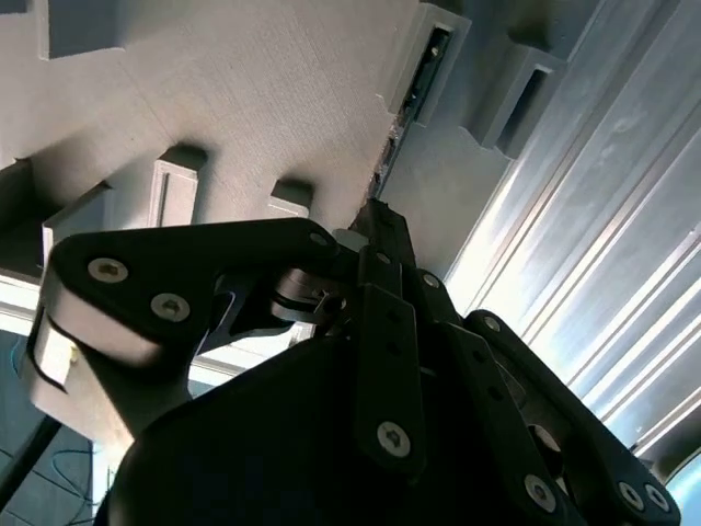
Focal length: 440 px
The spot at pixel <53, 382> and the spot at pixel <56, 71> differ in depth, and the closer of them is the spot at pixel <53, 382>.
